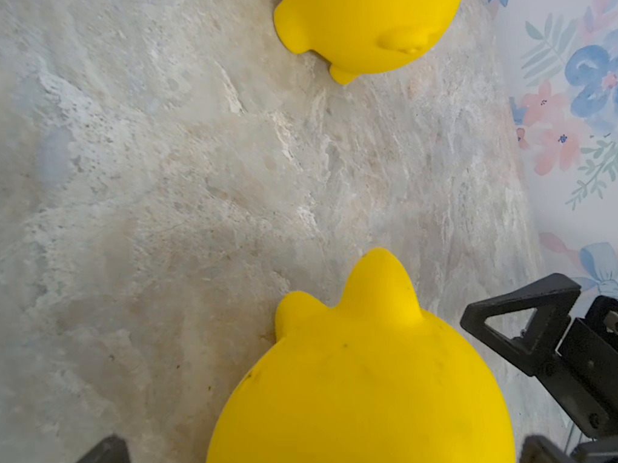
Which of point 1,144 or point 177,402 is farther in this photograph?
point 177,402

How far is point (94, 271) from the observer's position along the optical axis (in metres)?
0.144

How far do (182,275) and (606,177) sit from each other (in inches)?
27.29

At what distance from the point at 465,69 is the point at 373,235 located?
0.331m

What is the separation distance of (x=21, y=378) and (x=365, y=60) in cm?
20.7

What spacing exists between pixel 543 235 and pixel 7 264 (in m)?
0.746

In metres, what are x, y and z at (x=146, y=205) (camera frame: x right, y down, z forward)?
(-0.063, -0.010, 0.161)

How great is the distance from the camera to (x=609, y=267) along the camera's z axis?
0.628 meters

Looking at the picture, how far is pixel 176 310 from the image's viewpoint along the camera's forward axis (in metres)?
0.163

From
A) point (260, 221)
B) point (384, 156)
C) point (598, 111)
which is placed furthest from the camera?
point (598, 111)

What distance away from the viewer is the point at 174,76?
181 mm

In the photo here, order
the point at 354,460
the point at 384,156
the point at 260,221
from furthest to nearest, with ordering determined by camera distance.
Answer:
the point at 384,156, the point at 260,221, the point at 354,460

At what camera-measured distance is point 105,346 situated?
5.61 inches

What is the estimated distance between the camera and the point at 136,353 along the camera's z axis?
15.0 cm

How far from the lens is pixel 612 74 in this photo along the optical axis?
0.595 meters

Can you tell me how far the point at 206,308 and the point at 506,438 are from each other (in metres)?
0.118

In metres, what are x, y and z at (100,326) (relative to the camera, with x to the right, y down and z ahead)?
(-0.071, 0.030, 0.142)

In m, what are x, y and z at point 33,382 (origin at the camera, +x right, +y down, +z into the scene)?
(-0.082, 0.042, 0.126)

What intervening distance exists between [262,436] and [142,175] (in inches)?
3.99

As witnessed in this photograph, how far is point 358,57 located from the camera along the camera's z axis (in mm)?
232

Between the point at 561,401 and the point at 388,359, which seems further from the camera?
the point at 561,401

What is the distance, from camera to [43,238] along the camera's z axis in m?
0.135

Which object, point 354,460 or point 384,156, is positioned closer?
point 354,460
